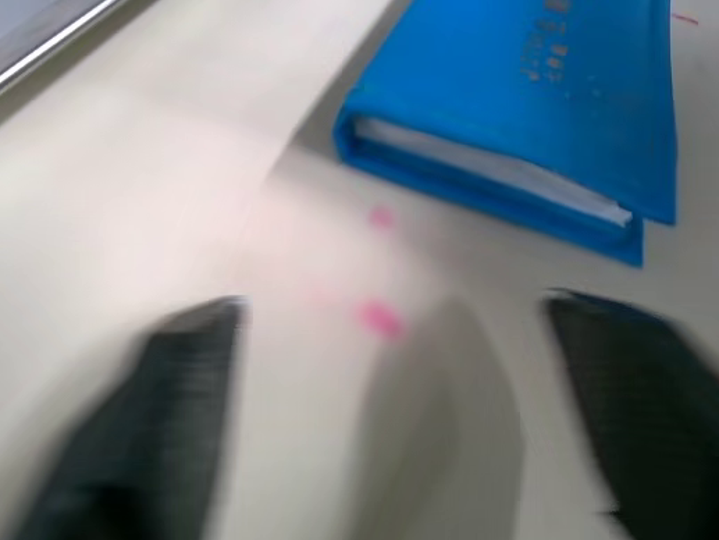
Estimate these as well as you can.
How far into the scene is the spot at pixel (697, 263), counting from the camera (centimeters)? 14.7 centimeters
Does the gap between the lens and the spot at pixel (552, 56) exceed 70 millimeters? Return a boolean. true
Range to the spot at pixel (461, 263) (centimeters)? 13.4 centimeters
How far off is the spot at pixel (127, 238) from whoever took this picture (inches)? 4.8 inches
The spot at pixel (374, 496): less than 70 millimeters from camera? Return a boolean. false
